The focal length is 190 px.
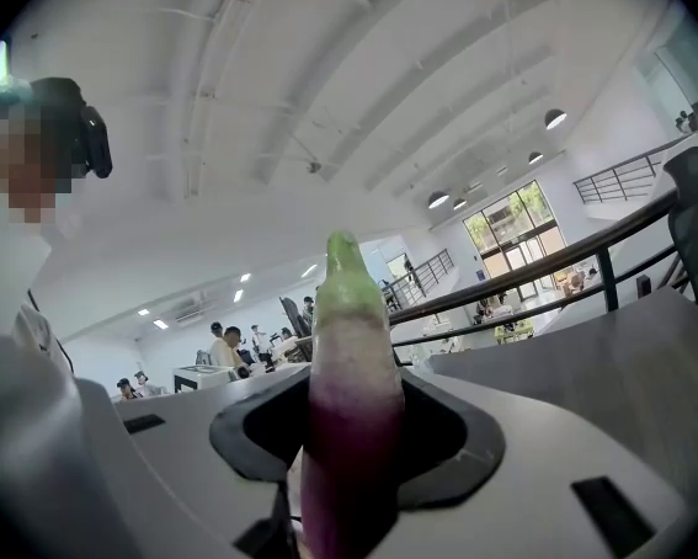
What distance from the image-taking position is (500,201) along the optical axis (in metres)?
5.341

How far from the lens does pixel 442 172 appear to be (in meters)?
4.783

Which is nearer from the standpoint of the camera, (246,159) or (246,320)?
(246,159)

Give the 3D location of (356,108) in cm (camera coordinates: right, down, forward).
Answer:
(8.9, -266.7, 227.6)

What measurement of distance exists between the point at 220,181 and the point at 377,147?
2949 millimetres

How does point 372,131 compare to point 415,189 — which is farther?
point 415,189

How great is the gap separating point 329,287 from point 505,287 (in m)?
0.960

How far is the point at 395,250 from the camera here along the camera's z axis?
5.827 m

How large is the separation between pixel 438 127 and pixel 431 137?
270 mm

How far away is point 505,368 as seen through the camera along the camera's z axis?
0.530 meters

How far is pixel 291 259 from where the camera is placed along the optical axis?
276.3 centimetres

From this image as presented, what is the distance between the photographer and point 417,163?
163.41 inches

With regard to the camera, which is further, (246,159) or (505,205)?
(505,205)

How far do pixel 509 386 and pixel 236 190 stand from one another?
3.480 meters

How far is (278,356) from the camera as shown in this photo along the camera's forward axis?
505.0 centimetres

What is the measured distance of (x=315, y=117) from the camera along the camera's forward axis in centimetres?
215.8

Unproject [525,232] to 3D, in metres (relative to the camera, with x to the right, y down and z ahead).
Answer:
(6.169, -1.662, 4.854)
